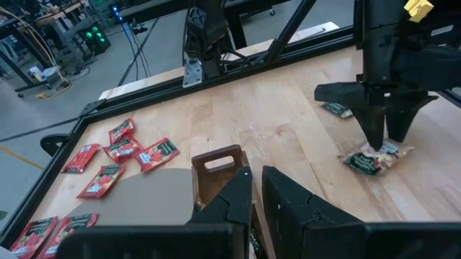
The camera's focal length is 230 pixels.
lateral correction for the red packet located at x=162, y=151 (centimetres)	14.3 to the left
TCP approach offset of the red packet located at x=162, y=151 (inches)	12.0
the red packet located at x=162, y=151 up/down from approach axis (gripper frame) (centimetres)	13.0 down
